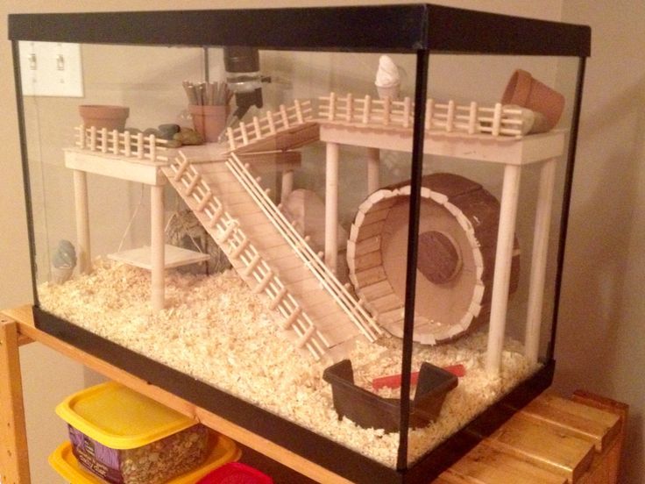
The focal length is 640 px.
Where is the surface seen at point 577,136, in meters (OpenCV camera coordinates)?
(0.37, -0.15, 0.94)

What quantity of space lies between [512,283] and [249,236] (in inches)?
14.9

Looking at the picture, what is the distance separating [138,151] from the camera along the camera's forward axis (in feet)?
3.41

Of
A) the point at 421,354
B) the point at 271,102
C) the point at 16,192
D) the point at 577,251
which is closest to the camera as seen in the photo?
the point at 421,354

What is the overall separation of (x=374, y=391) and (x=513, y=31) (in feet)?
1.42

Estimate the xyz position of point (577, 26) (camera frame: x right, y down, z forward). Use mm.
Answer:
(338, -285, 854)

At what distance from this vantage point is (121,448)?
3.36 ft

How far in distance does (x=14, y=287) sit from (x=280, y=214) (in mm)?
765

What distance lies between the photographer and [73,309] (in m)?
1.12

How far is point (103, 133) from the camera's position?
3.59ft

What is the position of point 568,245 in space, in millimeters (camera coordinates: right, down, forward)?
(419, 5, 1099)

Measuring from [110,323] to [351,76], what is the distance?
1.91 feet

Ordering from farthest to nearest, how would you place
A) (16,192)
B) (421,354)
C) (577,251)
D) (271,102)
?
(16,192)
(577,251)
(271,102)
(421,354)

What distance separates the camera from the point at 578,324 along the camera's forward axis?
110 cm

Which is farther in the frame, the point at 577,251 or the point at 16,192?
the point at 16,192

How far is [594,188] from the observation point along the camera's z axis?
3.46 feet

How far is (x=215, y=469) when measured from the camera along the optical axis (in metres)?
1.15

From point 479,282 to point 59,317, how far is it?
73 cm

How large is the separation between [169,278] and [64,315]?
0.20 m

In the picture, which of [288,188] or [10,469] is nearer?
[288,188]

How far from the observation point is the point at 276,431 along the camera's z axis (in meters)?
0.81

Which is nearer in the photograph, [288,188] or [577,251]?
[288,188]

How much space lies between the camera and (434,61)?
623 mm
